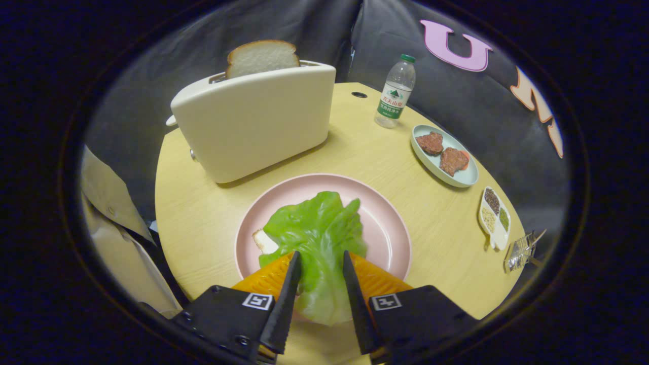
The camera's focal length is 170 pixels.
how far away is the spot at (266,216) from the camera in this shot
7.6 in
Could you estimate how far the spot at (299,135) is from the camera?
9.3 in
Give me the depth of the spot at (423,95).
17.8 in
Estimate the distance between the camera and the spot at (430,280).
7.1 in
